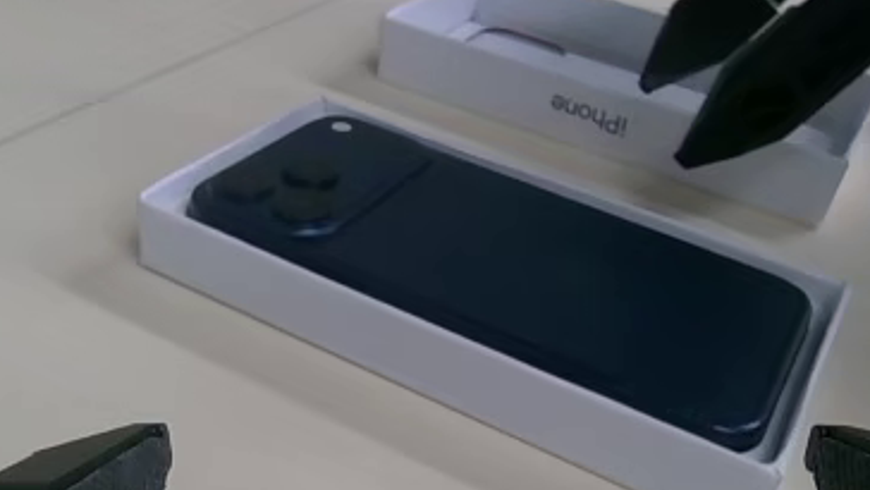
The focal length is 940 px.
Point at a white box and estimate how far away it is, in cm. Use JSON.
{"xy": [725, 488], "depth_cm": 19.6}
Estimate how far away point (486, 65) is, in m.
0.349
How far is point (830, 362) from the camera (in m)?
0.258
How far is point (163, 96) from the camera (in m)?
0.340
